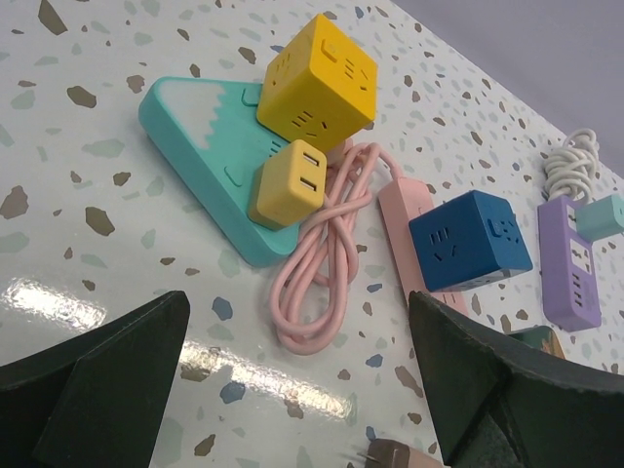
Switching this landscape shot to portrait by rotating it 90 degrees to the right, is the purple power strip near 568,273 below or above the pink power strip near 406,200? Answer: Below.
Placing cropped thumbnails of the pink power strip near 406,200 and the purple power strip near 568,273 side by side in their original left-to-right order, which would be at the right end, the pink power strip near 406,200 or the purple power strip near 568,273? Answer: The purple power strip.
Suppose a radar at the camera lens pinged once. Would the echo off the purple power strip near 568,273 arrive after the echo off the plug near 289,184? Answer: Yes.
Using a camera frame where z increases straight out from the lens, is the z value of the purple power strip near 568,273 smaller than that of the plug near 289,184? Answer: No.
